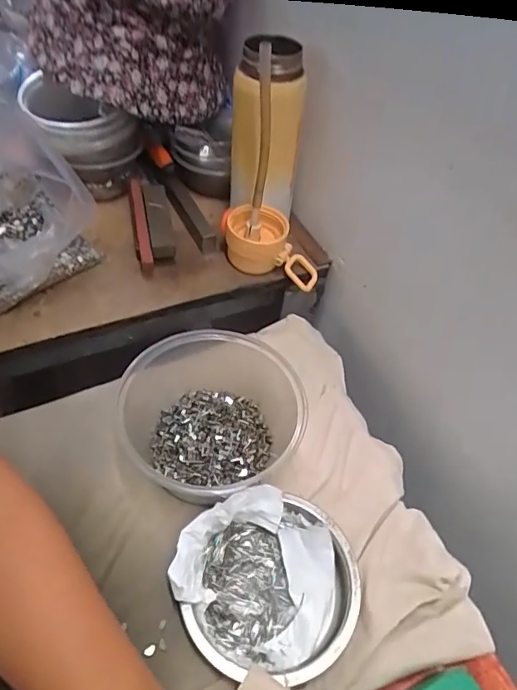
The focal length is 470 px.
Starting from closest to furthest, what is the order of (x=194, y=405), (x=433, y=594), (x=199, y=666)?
(x=199, y=666) → (x=433, y=594) → (x=194, y=405)

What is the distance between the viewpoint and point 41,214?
483mm

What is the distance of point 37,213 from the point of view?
1.607 ft

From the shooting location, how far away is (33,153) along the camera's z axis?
1.584ft

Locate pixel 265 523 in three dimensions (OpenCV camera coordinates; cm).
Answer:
(0.5, 13.7, 36.4)

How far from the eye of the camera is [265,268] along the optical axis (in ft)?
1.68

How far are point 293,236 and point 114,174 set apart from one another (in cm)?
22.2

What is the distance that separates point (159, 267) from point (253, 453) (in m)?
0.23

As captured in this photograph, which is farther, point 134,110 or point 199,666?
point 134,110

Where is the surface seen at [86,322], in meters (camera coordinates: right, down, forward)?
(-0.164, -0.022, 0.453)

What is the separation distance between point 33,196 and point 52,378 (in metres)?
0.21

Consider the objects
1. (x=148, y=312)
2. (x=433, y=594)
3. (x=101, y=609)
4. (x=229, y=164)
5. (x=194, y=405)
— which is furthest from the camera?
(x=229, y=164)

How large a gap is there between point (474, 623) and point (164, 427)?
0.28 metres

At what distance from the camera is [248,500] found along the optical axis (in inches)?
14.05

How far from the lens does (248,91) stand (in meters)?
0.41

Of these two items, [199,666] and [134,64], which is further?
[134,64]

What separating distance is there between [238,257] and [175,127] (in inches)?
7.03

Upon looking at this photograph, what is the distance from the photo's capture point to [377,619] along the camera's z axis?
0.33 metres

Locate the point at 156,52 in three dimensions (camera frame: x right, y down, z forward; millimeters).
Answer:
(-103, -297, 481)

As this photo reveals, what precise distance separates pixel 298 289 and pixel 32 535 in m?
0.35

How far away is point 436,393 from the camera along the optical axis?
1.505ft

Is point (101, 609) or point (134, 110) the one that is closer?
point (101, 609)

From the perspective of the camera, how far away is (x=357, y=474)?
42.4 centimetres
